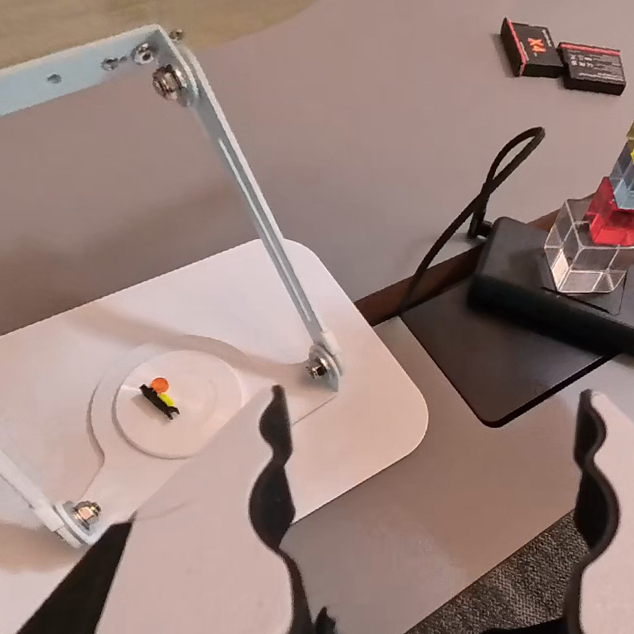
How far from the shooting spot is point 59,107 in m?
0.45

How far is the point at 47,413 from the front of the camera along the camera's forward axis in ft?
1.02

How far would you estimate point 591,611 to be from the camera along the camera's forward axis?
0.06 metres

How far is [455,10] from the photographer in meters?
0.55

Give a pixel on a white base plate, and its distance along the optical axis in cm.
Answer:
[352,432], 29.9 cm

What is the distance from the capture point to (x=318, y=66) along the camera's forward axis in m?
0.49

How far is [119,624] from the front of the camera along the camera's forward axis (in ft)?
0.24

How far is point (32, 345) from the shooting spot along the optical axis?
33.6 centimetres

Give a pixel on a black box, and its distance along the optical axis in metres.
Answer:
(531,282), 0.338 metres

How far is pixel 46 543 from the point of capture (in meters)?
0.27
